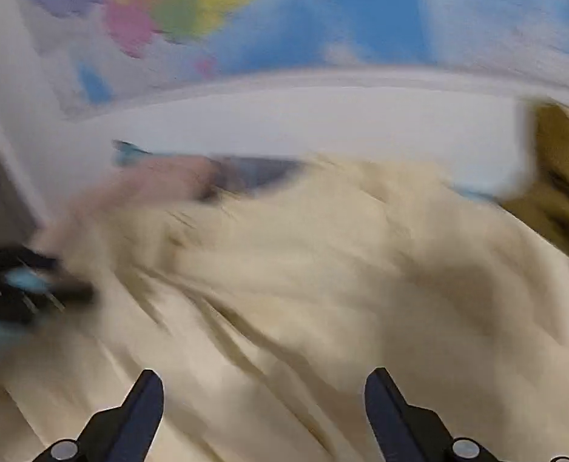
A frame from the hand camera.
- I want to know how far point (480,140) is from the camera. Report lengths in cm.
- 31.8 cm
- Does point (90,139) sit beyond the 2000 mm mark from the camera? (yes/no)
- no
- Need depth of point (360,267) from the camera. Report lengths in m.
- 0.334 m
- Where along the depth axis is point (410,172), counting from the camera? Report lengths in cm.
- 38.2 cm
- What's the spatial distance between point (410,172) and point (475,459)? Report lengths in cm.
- 35.0 cm
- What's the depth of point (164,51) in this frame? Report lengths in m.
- 0.457 m
